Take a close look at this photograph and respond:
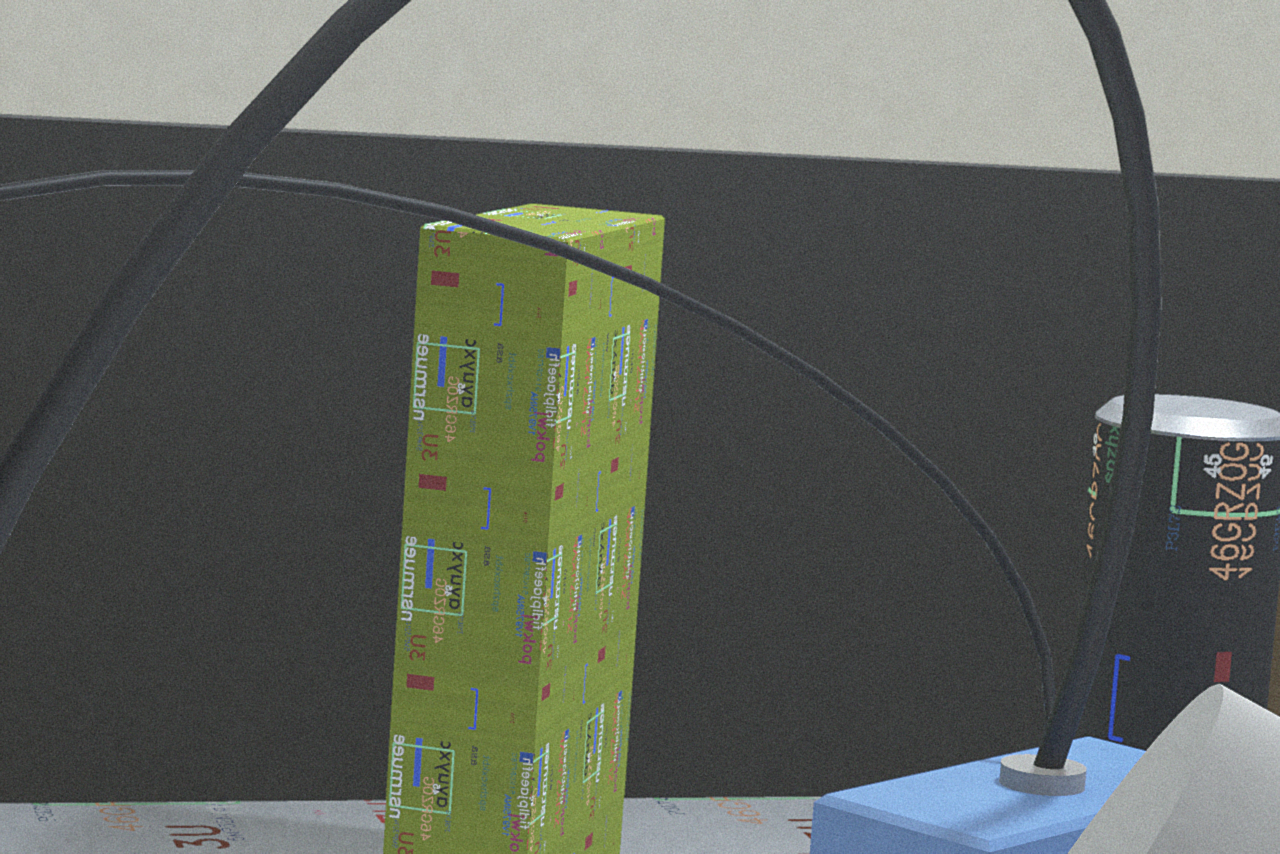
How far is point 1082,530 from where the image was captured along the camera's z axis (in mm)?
1418

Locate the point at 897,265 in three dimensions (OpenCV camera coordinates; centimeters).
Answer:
(10.4, -6.5, 137.6)

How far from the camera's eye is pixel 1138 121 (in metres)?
0.75

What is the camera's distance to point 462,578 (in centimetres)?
83.4

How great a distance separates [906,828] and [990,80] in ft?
9.63

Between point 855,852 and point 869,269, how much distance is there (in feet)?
1.99

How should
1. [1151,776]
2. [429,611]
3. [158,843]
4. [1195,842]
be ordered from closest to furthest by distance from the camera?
[1195,842] < [1151,776] < [429,611] < [158,843]

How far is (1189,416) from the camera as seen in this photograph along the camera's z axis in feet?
2.94

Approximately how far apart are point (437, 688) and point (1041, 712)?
0.63 metres

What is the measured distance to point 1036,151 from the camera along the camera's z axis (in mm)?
3704

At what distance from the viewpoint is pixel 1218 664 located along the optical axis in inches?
35.53

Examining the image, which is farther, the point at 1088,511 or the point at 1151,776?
the point at 1088,511

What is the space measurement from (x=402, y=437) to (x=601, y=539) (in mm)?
461

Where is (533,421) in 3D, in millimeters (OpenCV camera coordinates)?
(-26, -1, 824)

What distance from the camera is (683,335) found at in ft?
4.44

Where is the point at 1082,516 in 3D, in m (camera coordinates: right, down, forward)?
(0.184, 0.037, 1.417)

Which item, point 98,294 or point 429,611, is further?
point 98,294

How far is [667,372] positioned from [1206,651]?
48.2cm

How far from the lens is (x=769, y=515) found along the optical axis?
4.518 feet

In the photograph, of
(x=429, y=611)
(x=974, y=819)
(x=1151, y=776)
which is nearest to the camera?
(x=1151, y=776)

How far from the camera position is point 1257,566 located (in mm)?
903

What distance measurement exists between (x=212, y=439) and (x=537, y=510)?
49.9 cm
